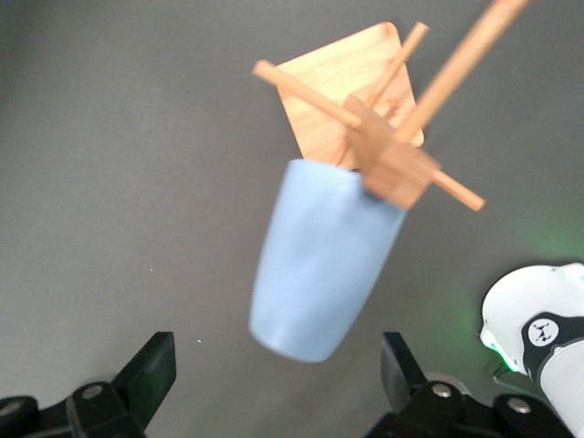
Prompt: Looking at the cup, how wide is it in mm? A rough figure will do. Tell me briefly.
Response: 69 mm

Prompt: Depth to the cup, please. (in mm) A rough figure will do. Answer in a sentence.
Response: The cup sits about 186 mm away.

